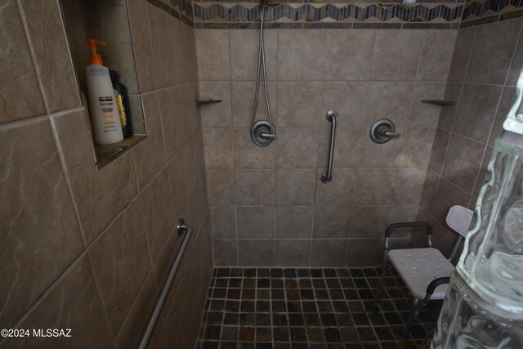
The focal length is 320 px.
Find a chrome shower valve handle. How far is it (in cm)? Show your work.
Position in the image: (383, 131)
Edges: (370, 133), (395, 128)
Apparent size = sqrt((395 - 370)^2 + (133 - 128)^2) = 25 px
Actual size: about 14.9 cm
Distance = focal length * actual size / apparent size = 320 * 14.9 / 25 = 190.7 cm
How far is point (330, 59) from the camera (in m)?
1.758
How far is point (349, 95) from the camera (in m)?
1.830
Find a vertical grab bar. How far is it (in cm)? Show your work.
Position in the image: (331, 147)
Edges: (328, 182), (333, 110)
Apparent size = sqrt((333 - 328)^2 + (182 - 110)^2) = 72 px
Actual size: about 42.2 cm
Distance = focal length * actual size / apparent size = 320 * 42.2 / 72 = 187.6 cm
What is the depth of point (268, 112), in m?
1.840
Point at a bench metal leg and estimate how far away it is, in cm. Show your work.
Position in the image: (381, 284)
Edges: (374, 313), (386, 251)
Apparent size = sqrt((386 - 374)^2 + (313 - 251)^2) = 63 px
Actual size: about 37.7 cm
Distance = focal length * actual size / apparent size = 320 * 37.7 / 63 = 191.5 cm
